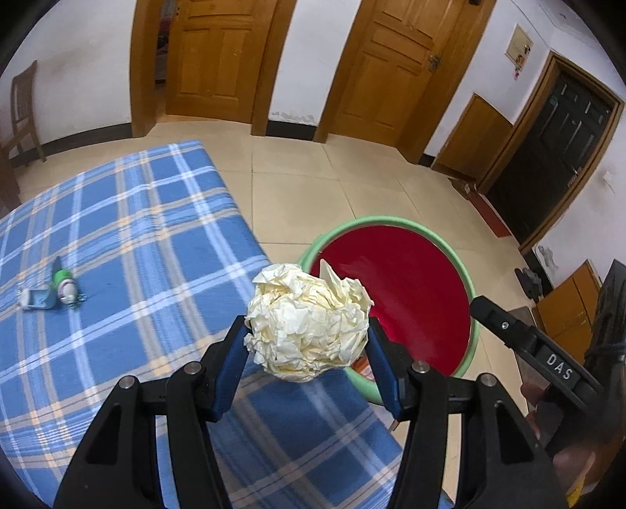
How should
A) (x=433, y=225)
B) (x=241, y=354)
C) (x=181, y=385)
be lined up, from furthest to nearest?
1. (x=433, y=225)
2. (x=241, y=354)
3. (x=181, y=385)

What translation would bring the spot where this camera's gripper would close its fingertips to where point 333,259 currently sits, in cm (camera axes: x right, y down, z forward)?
(3.2, -3.4, 20.1)

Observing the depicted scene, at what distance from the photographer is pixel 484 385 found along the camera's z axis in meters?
0.06

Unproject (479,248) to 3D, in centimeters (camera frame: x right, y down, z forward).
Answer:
(117.8, -7.3, 137.3)

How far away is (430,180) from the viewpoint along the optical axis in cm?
178.0

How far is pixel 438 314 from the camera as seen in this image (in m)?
0.34

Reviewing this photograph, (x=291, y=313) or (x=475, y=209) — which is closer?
(x=291, y=313)

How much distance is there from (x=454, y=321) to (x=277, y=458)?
293 mm

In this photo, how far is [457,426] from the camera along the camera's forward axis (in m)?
0.61

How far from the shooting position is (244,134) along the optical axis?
1450 mm

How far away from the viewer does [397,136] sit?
6.240ft

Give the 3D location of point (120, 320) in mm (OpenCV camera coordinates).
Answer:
(-144, 46, 136)

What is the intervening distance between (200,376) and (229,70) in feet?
6.14

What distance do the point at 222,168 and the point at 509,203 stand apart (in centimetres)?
260.7

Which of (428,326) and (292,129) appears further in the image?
(292,129)

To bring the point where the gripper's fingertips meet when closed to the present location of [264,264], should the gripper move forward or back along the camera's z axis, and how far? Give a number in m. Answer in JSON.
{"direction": "forward", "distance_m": 0.070}

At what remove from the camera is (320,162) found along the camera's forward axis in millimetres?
1432

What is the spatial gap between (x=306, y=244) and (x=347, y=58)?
1.24 metres

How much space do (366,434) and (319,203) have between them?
1.11m

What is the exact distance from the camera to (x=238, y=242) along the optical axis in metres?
0.21

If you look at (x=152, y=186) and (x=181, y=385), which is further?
(x=152, y=186)

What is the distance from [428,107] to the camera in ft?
5.08

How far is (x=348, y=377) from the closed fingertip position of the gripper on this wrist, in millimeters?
65

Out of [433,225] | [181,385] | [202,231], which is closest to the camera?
[181,385]

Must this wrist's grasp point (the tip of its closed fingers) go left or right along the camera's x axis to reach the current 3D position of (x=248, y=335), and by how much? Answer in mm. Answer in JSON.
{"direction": "left", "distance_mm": 27}

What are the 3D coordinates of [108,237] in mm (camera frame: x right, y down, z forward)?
(-195, -20, 172)

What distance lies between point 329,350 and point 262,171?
1.27 m
